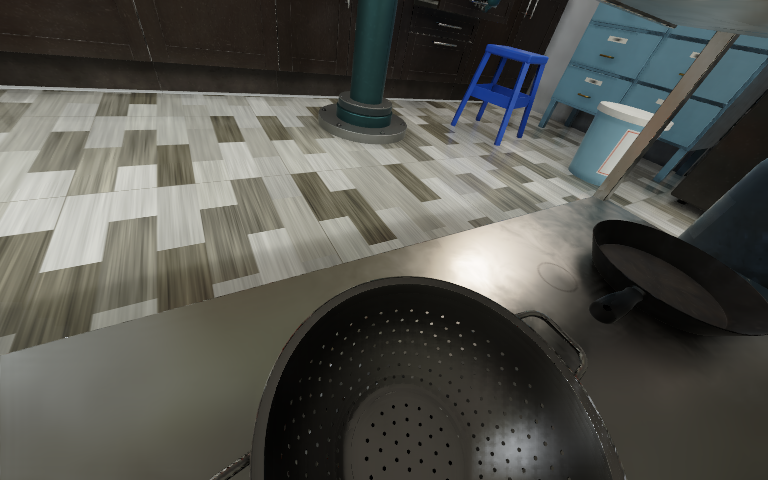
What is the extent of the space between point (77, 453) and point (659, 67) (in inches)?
98.89

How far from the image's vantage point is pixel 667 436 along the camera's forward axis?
33.0 centimetres

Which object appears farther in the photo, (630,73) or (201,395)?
(630,73)

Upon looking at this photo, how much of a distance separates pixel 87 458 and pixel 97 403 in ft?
0.150

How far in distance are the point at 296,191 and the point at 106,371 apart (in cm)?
75.1

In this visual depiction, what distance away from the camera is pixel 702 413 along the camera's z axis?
36.0 cm

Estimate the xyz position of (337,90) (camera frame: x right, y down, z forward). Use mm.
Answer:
(-304, -977, 1849)

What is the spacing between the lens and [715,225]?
28.53 inches

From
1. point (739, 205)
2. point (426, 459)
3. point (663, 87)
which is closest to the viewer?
point (426, 459)

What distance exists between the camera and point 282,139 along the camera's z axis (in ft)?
4.144

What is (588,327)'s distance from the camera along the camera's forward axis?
43.7 centimetres

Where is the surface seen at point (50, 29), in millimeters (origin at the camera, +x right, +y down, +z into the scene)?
(-1306, -824, 1108)

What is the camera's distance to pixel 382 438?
264 mm

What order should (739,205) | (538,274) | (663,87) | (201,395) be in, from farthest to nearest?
(663,87) → (739,205) → (538,274) → (201,395)

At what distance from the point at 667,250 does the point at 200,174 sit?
1297 millimetres

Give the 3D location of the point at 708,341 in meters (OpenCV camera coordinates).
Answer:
(0.525, 0.164, 0.458)

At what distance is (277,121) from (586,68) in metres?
2.009

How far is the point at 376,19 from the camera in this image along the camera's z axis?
1.196 meters

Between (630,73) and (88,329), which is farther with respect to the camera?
(630,73)

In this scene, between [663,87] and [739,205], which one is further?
[663,87]

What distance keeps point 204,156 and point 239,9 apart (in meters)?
0.835

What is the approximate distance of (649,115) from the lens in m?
1.354

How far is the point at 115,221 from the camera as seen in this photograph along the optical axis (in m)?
0.729
